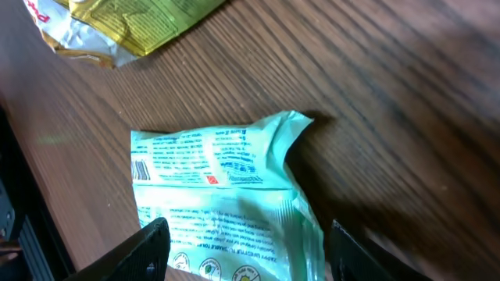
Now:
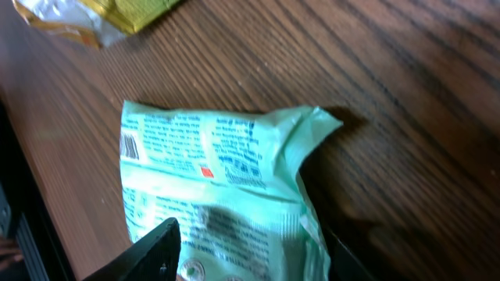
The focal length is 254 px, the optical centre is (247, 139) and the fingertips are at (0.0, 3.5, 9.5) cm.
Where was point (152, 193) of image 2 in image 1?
[165, 207]
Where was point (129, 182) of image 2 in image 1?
[143, 201]
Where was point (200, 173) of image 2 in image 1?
[206, 181]
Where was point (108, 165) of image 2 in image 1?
[116, 172]
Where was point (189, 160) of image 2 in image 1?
[195, 171]
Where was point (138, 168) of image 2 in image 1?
[150, 187]
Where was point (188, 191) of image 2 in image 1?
[197, 199]
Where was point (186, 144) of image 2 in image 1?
[192, 157]
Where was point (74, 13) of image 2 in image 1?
[94, 41]
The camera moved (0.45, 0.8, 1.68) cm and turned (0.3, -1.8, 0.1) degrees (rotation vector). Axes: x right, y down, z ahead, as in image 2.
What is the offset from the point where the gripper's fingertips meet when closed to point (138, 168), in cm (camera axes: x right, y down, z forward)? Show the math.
Same point in image 1: (150, 187)
Lens distortion: small
Without the rotation = (150, 187) rotated by (-0.3, 1.8, -0.1) degrees = (159, 188)
Parallax in x = 159 − 138 = 21 px
Pixels from centre = 159 − 247 = -88 px
Depth = (focal length × move right − pixels from centre × move ahead) / parallax = (254 × 0.45 − (-88) × 1.68) / 21 = (114.3 − (-147.84)) / 21 = 262.14 / 21 = 12.5 cm
Right of the camera = (x − centre x) × depth / focal length = (138 − 247) × 12.5 / 254 = -5.4 cm
Down from the camera = (y − centre y) × depth / focal length = (168 − 139) × 12.5 / 254 = 1.4 cm
From the fingertips = (right, down, depth) − fingertips = (-5.4, 1.4, 12.5) − (0.0, 3.5, 9.5) = (-5.4, -2.1, 3.0) cm
Would the fingertips close on that exact spot? no
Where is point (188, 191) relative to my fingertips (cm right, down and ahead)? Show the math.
Same point in image 1: (197, 199)
Lens distortion: small
Without the rotation = (197, 199) rotated by (-0.3, 1.8, -0.1) degrees = (205, 200)
Parallax in x = 205 − 188 = 17 px
Pixels from centre = 205 − 247 = -42 px
Depth = (focal length × move right − pixels from centre × move ahead) / parallax = (254 × 0.45 − (-42) × 1.68) / 17 = (114.3 − (-70.56)) / 17 = 184.86 / 17 = 10.9 cm
Right of the camera = (x − centre x) × depth / focal length = (188 − 247) × 10.9 / 254 = -2.5 cm
Down from the camera = (y − centre y) × depth / focal length = (191 − 139) × 10.9 / 254 = 2.2 cm
From the fingertips = (right, down, depth) − fingertips = (-2.5, 2.2, 10.9) − (0.0, 3.5, 9.5) = (-2.5, -1.3, 1.4) cm
Would the fingertips close on that exact spot? no
